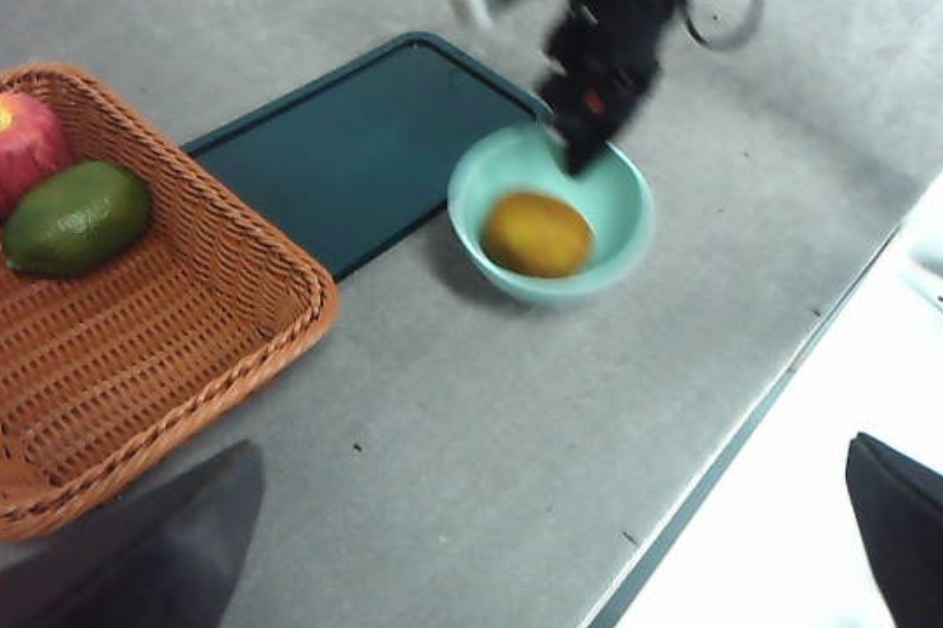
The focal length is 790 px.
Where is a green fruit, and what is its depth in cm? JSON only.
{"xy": [75, 216], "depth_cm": 44.9}
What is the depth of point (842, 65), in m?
0.761
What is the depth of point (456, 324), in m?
0.506
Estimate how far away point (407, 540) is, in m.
0.415
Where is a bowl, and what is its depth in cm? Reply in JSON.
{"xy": [623, 207], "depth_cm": 52.5}
